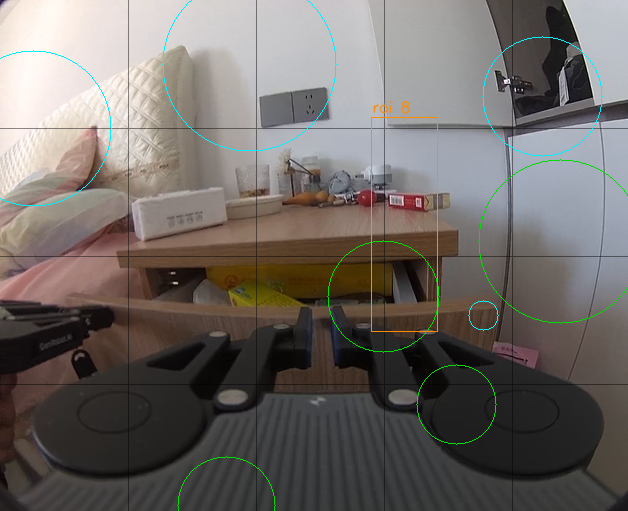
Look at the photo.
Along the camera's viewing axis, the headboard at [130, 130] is 0.59 m out.
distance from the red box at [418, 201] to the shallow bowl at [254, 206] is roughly 0.26 m
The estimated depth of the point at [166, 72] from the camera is 0.58 m.
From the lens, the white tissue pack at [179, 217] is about 0.37 m away.
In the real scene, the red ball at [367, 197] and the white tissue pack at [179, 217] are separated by 0.30 m, point to point.
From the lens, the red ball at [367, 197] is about 0.48 m away.
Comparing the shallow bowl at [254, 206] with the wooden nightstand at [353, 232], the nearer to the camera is the wooden nightstand.
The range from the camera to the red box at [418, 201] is 0.37 m.
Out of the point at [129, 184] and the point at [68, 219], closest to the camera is the point at [68, 219].
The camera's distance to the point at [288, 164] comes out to 0.62 m.
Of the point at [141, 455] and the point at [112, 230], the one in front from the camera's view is the point at [141, 455].
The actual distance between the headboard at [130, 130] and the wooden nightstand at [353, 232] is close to 0.66 m.
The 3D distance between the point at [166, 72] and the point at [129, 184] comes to 0.30 m.
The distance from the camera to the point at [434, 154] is 0.65 m.
